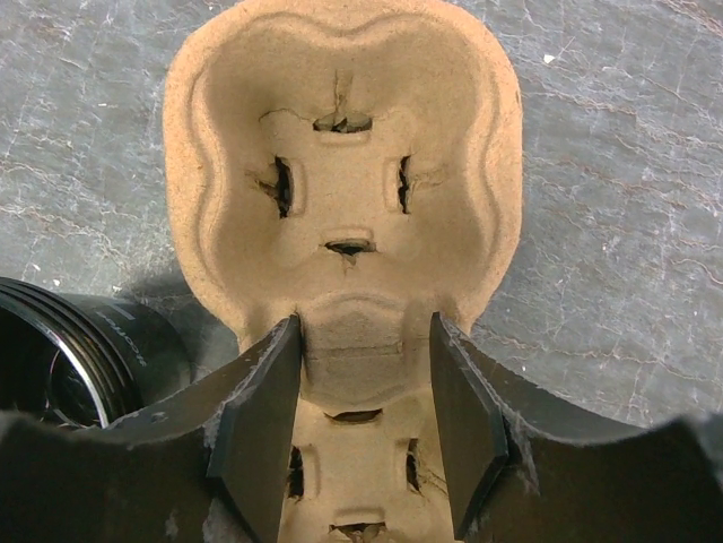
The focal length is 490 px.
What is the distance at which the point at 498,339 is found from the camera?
232mm

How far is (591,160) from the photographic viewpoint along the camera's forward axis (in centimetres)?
23.4

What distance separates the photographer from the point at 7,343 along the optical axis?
178 mm

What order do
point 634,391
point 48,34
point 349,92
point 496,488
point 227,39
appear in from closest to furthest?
point 496,488 → point 227,39 → point 349,92 → point 48,34 → point 634,391

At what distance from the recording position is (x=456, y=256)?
0.16 meters

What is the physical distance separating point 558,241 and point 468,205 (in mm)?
104

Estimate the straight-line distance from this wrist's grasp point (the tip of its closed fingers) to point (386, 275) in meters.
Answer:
0.02

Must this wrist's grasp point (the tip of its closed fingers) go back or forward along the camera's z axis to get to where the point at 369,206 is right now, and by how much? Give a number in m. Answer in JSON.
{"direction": "forward", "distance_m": 0.033}

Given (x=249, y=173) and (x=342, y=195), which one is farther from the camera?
(x=342, y=195)

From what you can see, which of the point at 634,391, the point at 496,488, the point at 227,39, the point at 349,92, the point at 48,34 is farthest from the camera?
the point at 634,391

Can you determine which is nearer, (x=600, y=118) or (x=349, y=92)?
(x=349, y=92)

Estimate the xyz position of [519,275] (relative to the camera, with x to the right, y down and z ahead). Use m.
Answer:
(0.076, 0.002, 0.232)

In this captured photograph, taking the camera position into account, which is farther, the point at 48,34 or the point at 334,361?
the point at 48,34

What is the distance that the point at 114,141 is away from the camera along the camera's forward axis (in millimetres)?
219

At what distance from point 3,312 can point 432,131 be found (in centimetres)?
15.7

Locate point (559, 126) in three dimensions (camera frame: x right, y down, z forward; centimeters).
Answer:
(9.6, -7.0, 23.3)

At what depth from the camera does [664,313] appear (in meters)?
0.24

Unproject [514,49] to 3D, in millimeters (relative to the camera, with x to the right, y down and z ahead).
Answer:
(73, -106, 230)

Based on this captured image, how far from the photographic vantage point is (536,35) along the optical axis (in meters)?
0.23

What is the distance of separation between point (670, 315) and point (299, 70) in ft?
0.69

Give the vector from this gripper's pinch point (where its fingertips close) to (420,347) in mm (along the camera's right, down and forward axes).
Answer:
(17, 6, 2)

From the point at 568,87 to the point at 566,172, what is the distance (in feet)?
0.13

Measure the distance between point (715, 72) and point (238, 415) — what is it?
0.920 ft

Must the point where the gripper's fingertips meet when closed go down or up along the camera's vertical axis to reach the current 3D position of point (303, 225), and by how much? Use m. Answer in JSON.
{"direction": "up", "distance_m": 0.034}

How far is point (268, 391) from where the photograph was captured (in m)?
0.10

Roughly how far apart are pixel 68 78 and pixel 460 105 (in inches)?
6.94

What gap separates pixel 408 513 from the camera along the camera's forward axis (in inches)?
7.35
